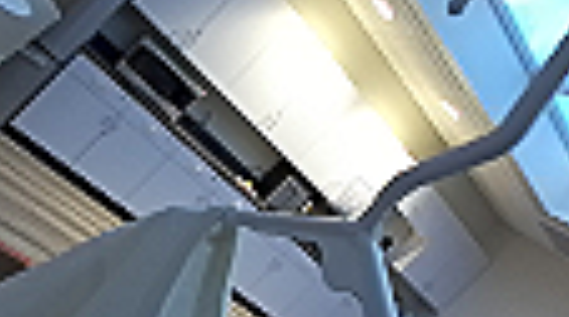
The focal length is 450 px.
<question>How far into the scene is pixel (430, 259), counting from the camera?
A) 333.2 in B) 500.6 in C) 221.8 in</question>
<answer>C</answer>
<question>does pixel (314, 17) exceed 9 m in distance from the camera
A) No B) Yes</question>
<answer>A</answer>
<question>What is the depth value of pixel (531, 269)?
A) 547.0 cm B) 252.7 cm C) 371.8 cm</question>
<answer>A</answer>
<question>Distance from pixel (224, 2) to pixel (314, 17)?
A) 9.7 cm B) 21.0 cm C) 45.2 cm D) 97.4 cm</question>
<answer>D</answer>
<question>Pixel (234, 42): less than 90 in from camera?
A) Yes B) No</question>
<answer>B</answer>
